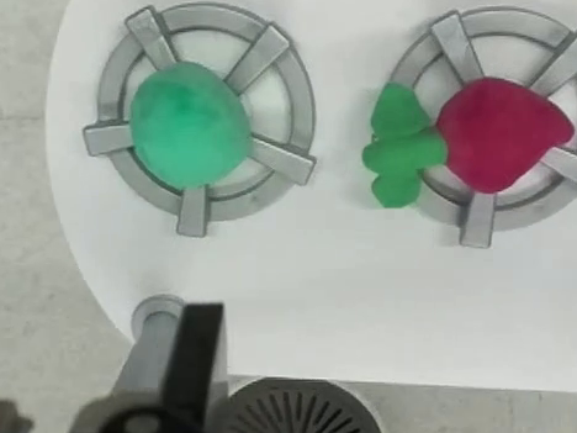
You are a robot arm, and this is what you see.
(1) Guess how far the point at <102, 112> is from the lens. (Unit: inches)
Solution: 22.5 in.
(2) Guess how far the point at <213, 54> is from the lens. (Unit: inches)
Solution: 21.5 in.
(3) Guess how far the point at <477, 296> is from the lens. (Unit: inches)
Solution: 22.4 in.
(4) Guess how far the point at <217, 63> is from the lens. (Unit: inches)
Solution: 21.5 in.
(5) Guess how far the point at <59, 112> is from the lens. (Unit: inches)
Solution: 22.9 in.
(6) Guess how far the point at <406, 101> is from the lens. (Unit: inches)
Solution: 20.2 in.
